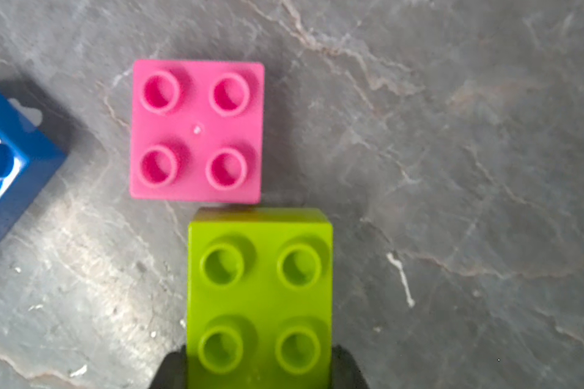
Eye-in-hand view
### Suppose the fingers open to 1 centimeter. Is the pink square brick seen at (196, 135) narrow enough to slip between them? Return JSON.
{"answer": false}

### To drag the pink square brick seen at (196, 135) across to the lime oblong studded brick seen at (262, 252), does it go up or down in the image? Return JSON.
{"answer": "down"}

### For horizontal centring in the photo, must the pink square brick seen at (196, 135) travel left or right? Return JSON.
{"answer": "right"}

